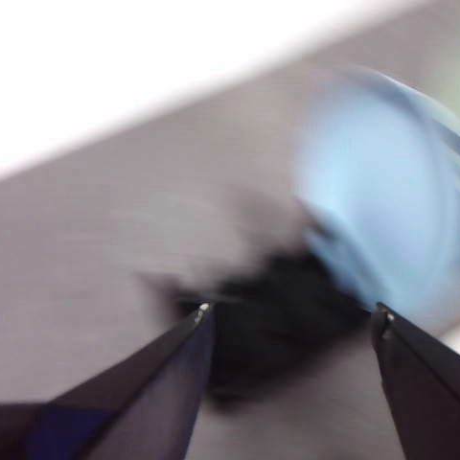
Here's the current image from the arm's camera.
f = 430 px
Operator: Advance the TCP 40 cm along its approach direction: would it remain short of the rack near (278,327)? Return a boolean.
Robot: False
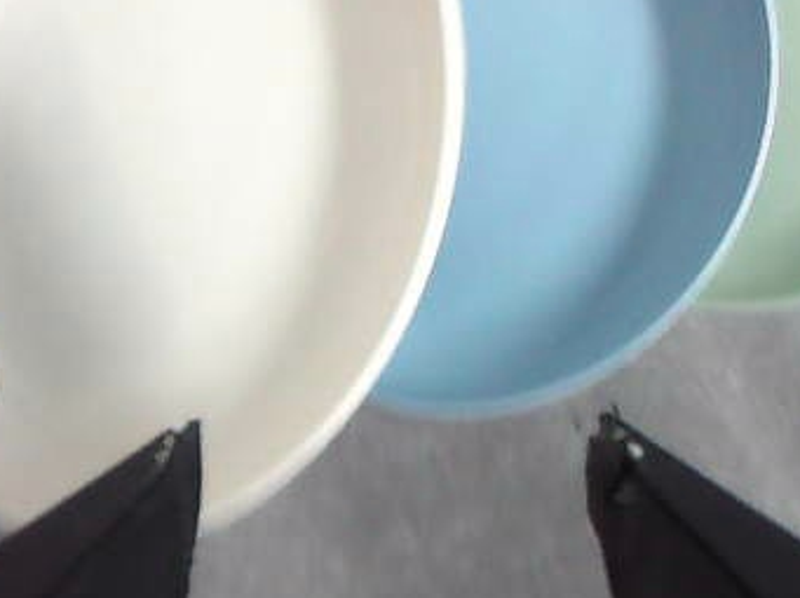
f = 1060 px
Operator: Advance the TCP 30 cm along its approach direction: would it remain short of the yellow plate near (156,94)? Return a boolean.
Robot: False
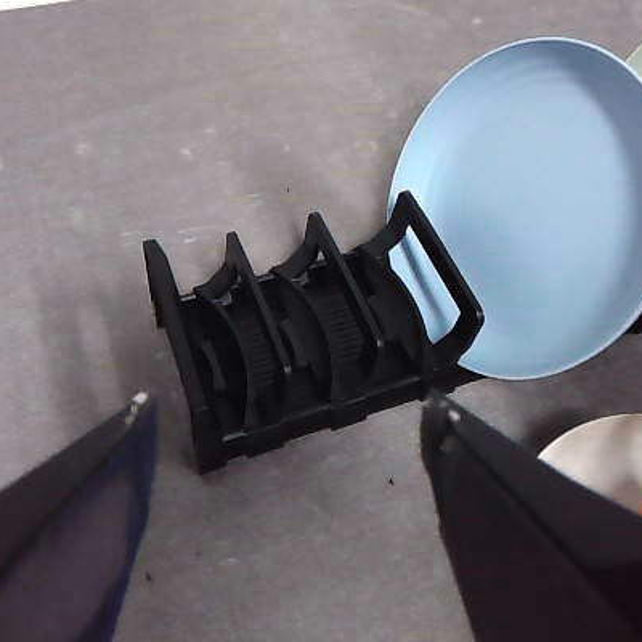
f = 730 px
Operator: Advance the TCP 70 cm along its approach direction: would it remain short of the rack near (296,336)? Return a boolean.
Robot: False
